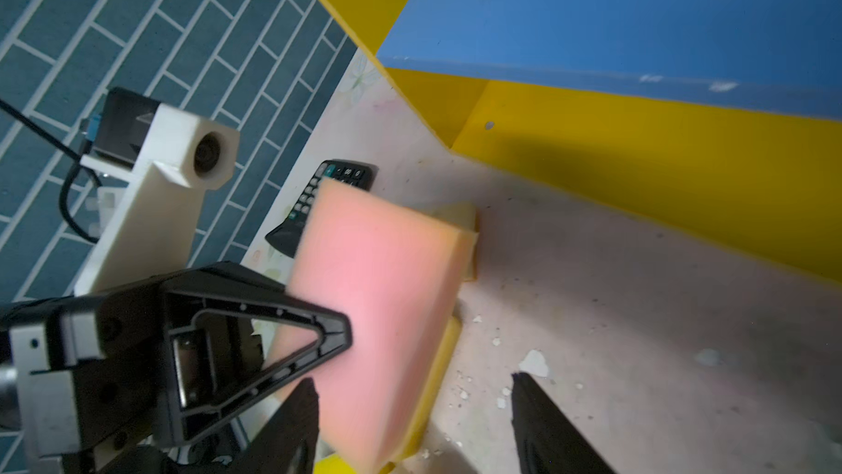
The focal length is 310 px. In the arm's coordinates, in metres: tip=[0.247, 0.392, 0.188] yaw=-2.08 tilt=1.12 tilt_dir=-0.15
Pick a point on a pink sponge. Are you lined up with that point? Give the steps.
Pink sponge: pixel (382, 261)
Going straight down, the gripper lands at: (555, 399)
Offset right in the picture ≈ -0.014 m
Offset up in the picture ≈ 0.044 m
Picture right, in the arm's axes = (cos(yaw), sin(yaw)) = (cos(-2.08), sin(-2.08)) = (-0.487, -0.873)
Picture up, in the arm's axes = (-sin(yaw), cos(yaw)) = (0.873, -0.487)
Move = offset right × picture right + offset up × picture up = -0.014 × (-0.487, -0.873) + 0.044 × (0.873, -0.487) = (0.045, -0.009) m
New position = tip + move = (0.247, 0.392) + (0.045, -0.009) = (0.292, 0.383) m
Distance to move = √(0.045² + (-0.009)²) = 0.046 m
Lined up (within 0.02 m)? 0.046 ≥ 0.02, so no
